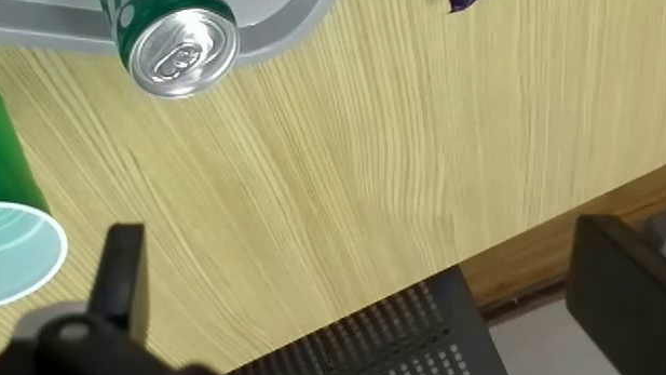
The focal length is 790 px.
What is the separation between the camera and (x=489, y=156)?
2.426 ft

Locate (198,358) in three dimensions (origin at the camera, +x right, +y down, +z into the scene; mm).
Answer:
(-145, 183, 842)

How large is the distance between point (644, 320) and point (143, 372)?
8.8 centimetres

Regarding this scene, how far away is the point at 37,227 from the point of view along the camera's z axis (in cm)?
41.7

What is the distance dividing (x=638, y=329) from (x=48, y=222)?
13.15 inches

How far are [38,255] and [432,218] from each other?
0.451m

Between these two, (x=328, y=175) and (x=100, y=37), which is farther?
(x=328, y=175)

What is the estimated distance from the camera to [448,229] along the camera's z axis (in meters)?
0.821

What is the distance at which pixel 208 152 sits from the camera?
1.917ft

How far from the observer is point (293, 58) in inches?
21.40

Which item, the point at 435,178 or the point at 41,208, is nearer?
the point at 41,208

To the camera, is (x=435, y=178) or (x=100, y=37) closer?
(x=100, y=37)

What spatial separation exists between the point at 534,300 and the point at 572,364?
0.846 ft

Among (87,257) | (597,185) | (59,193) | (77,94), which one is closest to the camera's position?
(77,94)

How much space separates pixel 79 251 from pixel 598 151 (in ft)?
1.644

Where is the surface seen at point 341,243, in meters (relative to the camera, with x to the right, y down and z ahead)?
(0.006, 0.053, 0.766)

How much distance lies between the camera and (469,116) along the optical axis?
677 mm

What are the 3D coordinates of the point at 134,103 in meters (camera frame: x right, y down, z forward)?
(-0.132, -0.056, 0.514)

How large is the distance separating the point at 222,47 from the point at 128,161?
0.218 m

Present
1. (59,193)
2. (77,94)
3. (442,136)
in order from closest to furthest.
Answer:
(77,94)
(59,193)
(442,136)

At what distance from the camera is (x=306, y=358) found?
5.046 feet

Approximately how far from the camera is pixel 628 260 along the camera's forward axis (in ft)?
0.493

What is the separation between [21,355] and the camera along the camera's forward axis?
0.113 metres
